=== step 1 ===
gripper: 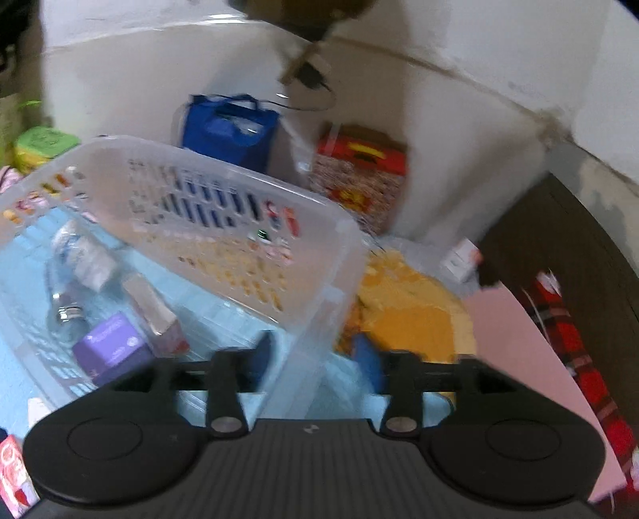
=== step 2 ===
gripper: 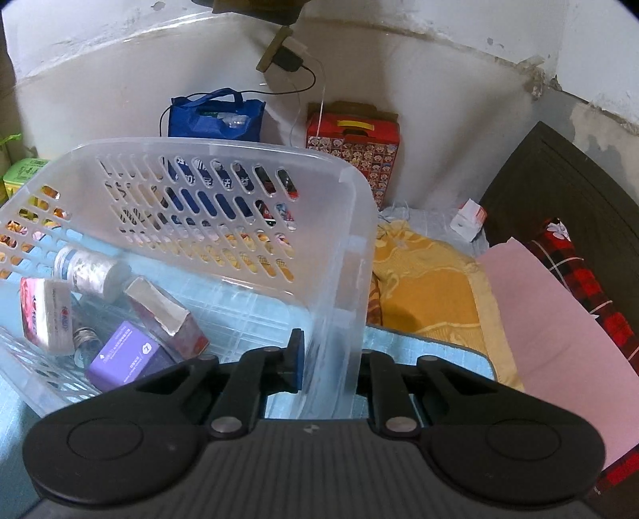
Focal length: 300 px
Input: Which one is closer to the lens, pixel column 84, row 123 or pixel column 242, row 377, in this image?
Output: pixel column 242, row 377
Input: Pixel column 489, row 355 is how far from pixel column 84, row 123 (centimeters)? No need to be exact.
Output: 123 cm
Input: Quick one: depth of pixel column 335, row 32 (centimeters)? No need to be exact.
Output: 57 cm
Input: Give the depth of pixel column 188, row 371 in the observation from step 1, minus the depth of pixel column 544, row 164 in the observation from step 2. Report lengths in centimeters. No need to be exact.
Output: -59 cm
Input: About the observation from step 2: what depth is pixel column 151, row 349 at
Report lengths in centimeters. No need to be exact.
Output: 16 cm
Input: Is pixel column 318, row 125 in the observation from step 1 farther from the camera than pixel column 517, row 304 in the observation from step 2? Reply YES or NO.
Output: YES
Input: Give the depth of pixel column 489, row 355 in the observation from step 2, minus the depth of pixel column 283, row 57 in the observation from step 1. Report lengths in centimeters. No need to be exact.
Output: -15 cm
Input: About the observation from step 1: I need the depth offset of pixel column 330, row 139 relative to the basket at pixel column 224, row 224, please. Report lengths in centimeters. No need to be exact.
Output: 56 cm
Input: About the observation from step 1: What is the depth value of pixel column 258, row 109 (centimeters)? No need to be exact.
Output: 70 cm
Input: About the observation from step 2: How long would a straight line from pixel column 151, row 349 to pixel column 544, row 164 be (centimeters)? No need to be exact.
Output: 101 cm
